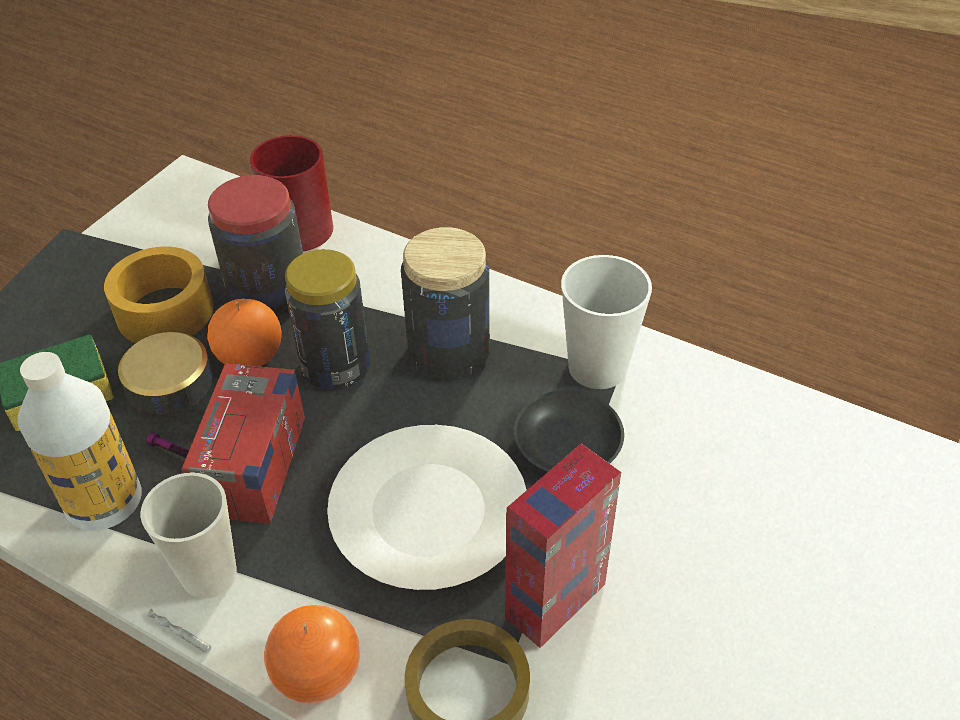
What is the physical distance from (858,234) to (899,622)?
1.770m

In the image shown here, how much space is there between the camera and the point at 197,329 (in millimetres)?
1072

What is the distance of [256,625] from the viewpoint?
842 millimetres

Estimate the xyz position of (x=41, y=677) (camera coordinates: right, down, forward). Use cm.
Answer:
(-72.0, 52.1, 169.4)

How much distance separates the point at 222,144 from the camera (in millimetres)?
2720

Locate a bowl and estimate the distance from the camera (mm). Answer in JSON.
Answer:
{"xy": [567, 427], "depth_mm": 975}

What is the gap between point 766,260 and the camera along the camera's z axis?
237.9 cm

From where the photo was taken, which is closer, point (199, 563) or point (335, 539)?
point (199, 563)

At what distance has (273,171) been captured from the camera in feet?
3.807

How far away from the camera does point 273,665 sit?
2.499ft

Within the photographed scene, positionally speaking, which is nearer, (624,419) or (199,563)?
(199,563)

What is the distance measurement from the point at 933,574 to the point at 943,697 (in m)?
0.111

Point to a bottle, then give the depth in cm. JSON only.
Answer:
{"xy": [77, 445], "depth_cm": 82.7}

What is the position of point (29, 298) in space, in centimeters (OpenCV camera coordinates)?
(-48.6, -6.6, 111.2)

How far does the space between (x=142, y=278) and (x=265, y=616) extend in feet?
1.412

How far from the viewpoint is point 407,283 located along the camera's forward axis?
37.39 inches

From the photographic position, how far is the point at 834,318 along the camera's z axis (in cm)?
224.6

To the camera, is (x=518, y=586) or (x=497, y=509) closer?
(x=518, y=586)

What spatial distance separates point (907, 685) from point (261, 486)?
0.541 m
